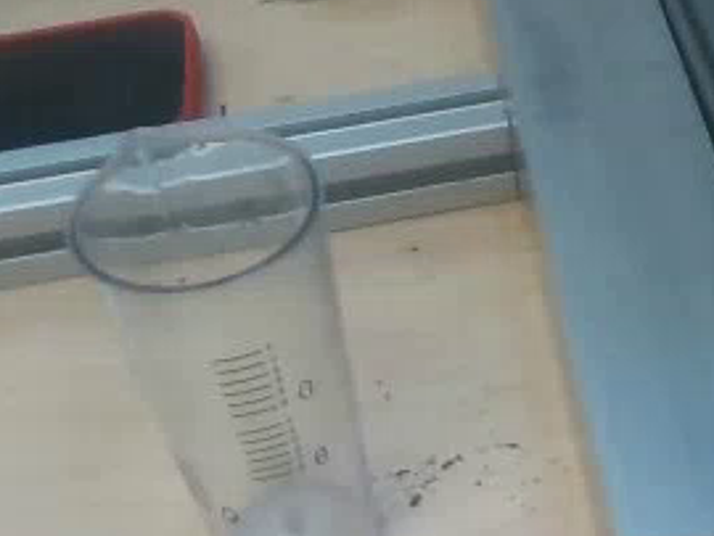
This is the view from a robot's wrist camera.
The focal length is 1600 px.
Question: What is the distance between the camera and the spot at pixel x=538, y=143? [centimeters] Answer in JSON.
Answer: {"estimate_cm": 44.2}

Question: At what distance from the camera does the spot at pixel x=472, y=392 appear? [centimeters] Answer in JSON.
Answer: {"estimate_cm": 44.6}

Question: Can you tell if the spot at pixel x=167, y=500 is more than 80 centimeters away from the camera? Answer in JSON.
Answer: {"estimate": false}

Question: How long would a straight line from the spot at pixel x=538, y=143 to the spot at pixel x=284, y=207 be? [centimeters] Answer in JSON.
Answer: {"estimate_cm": 10.6}

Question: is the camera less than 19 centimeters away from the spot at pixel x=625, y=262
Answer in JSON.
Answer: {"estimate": false}

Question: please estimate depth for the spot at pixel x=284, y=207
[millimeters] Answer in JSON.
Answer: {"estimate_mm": 361}

